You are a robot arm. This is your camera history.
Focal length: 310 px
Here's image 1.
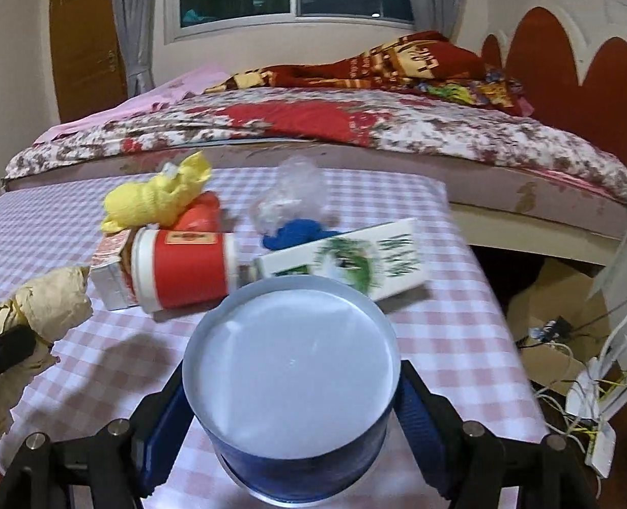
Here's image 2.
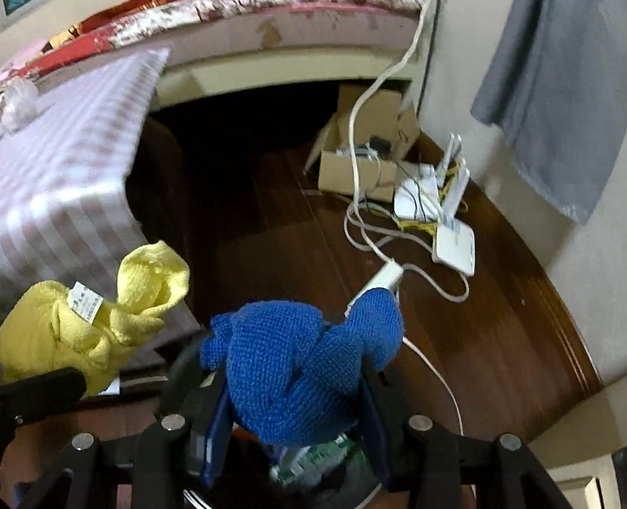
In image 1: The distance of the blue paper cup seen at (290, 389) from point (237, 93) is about 107 cm.
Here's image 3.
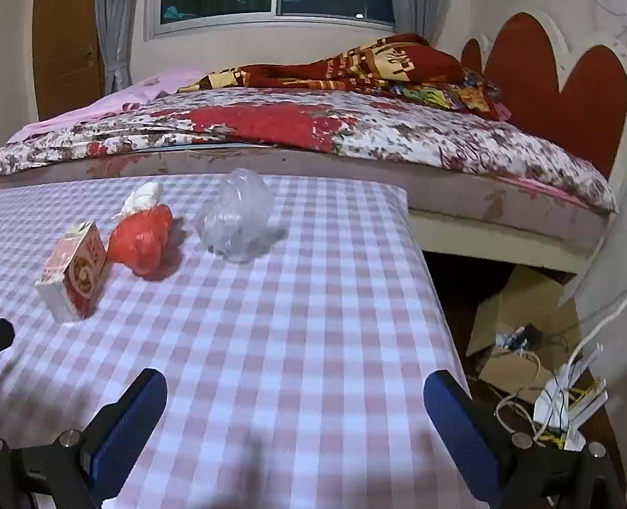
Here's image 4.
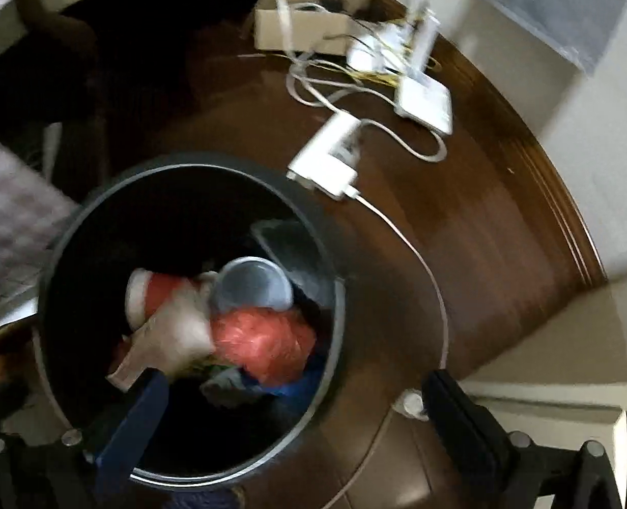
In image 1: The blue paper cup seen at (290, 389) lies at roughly 9 cm from the camera.
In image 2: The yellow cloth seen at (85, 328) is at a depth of 11 cm.
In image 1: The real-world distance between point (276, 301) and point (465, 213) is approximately 61 cm.
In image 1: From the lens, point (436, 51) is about 111 cm away.
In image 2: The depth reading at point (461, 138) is 77 cm.
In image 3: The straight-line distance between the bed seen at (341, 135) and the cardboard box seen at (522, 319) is 76 cm.
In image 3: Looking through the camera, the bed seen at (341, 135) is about 55 cm away.
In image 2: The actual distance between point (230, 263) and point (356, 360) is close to 60 cm.
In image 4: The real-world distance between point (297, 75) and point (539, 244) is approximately 58 cm.
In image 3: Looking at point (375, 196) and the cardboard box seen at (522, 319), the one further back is the cardboard box seen at (522, 319).
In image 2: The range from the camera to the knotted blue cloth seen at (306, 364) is 9 cm.
